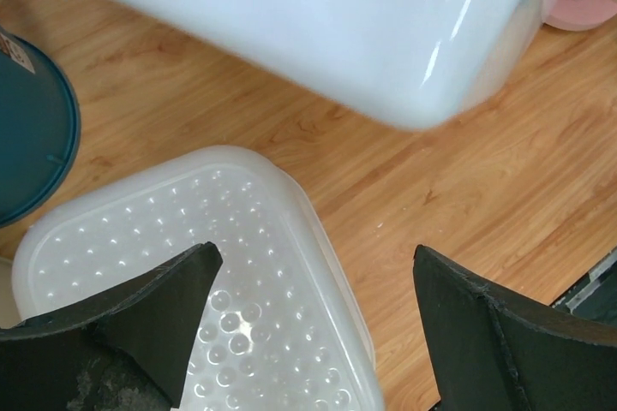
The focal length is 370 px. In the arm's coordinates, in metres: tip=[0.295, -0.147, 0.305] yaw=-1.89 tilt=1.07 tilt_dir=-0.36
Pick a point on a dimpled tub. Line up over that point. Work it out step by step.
Dimpled tub: pixel (266, 274)
Going straight down, the gripper lands at: (295, 263)
Offset right in the picture ≈ -0.022 m
Offset up in the picture ≈ -0.008 m
Picture right, in the arm's axes = (cos(yaw), sin(yaw)) = (cos(-1.89), sin(-1.89)) = (-0.314, -0.949)
Picture up, in the arm's axes = (-sin(yaw), cos(yaw)) = (0.949, -0.314)
Move = offset right × picture right + offset up × picture up = -0.022 × (-0.314, -0.949) + (-0.008) × (0.949, -0.314) = (-0.001, 0.023) m
New position = tip + move = (0.295, -0.147) + (-0.001, 0.023) = (0.294, -0.124) m
Distance to move = √((-0.001)² + 0.023²) = 0.023 m
Lined up before the move (within 0.02 m)? 0.023 ≥ 0.02, so no
